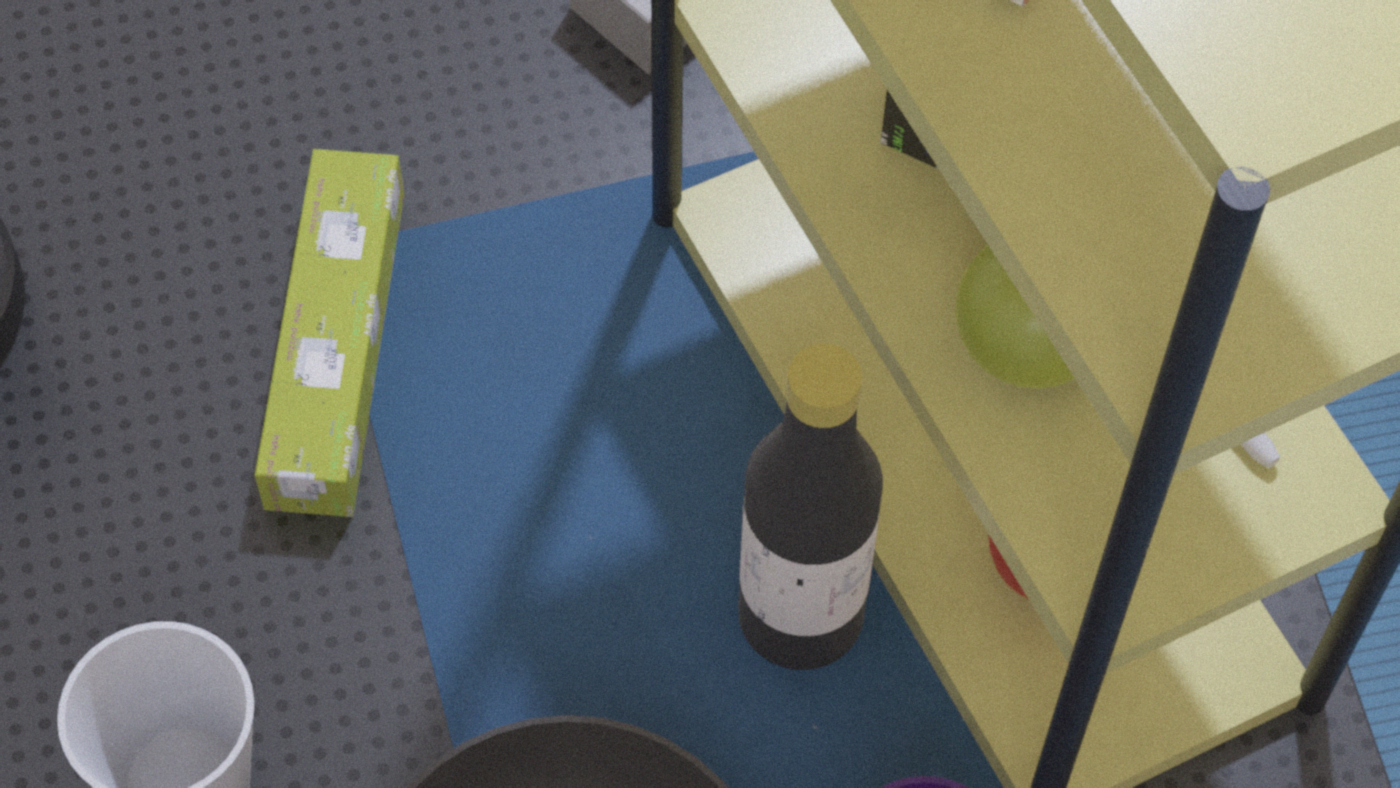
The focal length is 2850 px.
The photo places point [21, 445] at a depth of 1.4 metres.
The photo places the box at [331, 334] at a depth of 1.4 metres.
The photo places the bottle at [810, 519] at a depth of 1.2 metres.
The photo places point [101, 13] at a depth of 1.5 metres.
